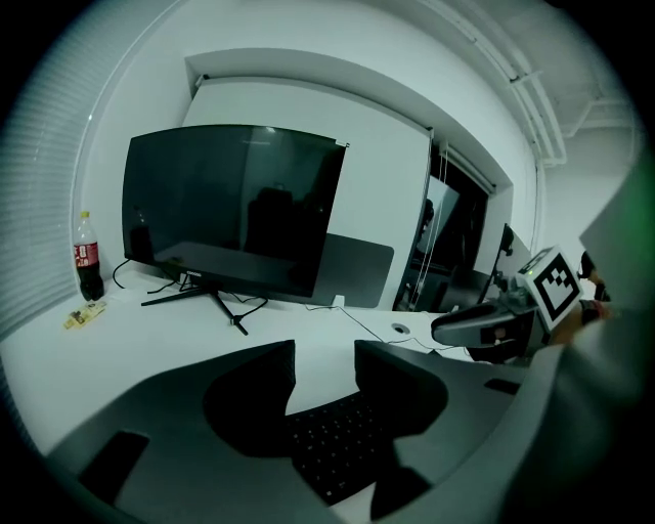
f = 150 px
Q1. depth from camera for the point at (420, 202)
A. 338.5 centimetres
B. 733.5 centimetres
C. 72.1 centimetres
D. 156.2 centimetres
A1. C. 72.1 centimetres

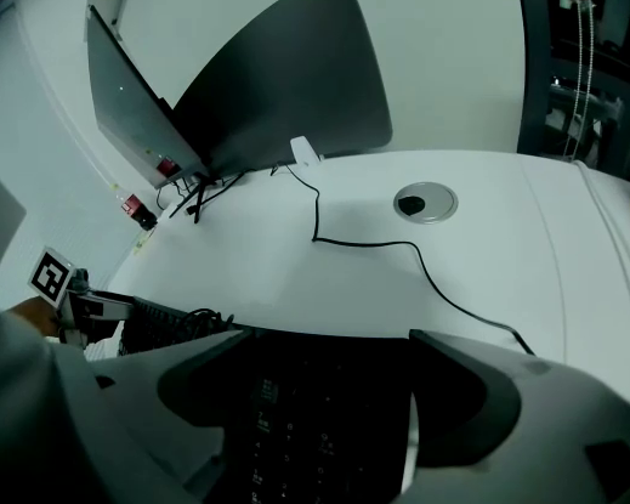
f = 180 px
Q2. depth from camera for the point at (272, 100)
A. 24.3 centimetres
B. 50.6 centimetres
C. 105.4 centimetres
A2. A. 24.3 centimetres

